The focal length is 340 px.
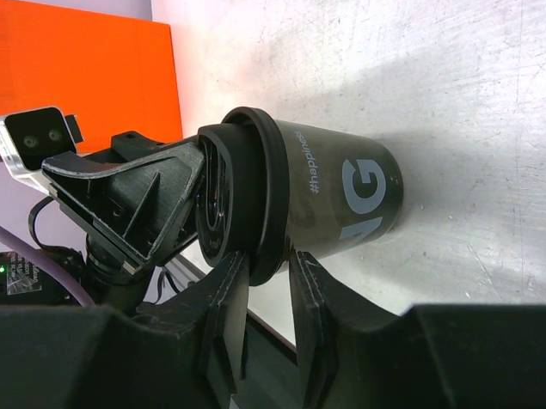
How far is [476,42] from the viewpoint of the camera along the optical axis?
0.156m

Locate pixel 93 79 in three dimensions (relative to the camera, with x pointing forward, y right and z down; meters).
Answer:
(0.481, -0.259, -0.180)

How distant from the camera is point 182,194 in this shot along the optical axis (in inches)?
7.47

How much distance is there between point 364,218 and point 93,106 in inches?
17.90

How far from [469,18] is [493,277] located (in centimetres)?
12.3

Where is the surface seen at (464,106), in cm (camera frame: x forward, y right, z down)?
(16.3, 9.3, -4.8)

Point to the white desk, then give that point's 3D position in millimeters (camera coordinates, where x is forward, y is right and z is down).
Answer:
(445, 100), at (171, 88, -53)

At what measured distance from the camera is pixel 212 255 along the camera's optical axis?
167mm

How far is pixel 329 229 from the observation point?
0.160m

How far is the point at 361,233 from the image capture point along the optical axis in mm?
178

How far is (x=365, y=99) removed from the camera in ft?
0.710

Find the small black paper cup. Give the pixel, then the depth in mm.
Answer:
[342,199], 161 mm

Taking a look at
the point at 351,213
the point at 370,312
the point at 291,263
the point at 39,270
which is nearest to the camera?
the point at 370,312

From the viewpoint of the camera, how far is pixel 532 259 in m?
0.144

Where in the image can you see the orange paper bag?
(84,75)

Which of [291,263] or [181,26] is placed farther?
[181,26]

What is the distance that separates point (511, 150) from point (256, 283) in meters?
0.128

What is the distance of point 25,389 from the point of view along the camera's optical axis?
1.12 inches

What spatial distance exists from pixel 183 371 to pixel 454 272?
164mm

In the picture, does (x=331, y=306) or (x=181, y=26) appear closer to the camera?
(x=331, y=306)
